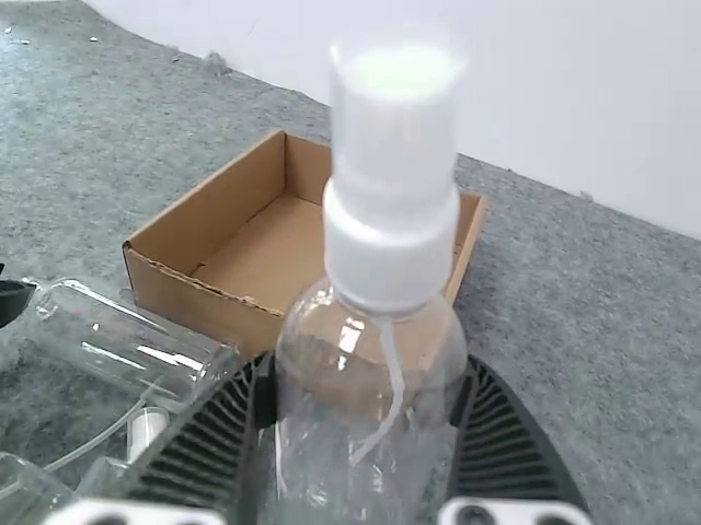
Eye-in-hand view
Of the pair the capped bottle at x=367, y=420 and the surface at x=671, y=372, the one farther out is the surface at x=671, y=372.
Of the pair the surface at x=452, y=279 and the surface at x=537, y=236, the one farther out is the surface at x=537, y=236.
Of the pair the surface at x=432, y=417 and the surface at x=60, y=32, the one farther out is the surface at x=60, y=32.
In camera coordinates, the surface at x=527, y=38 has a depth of 39 cm.
